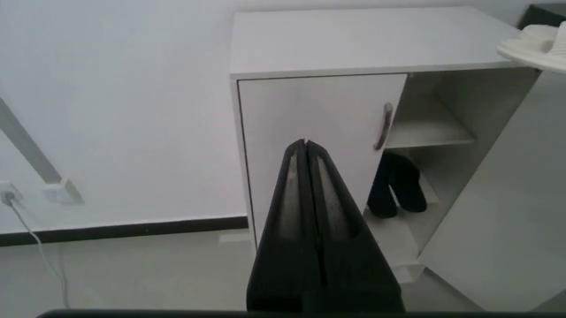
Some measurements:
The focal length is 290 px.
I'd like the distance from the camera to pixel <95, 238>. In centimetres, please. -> 109.6 cm.
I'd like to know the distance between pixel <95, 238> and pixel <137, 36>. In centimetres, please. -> 83.9 cm.
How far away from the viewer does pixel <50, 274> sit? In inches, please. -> 40.2 in.
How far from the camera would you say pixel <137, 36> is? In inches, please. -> 24.5 in.
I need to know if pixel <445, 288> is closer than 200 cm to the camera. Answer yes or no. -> Yes.
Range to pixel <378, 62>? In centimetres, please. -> 41.1 cm.
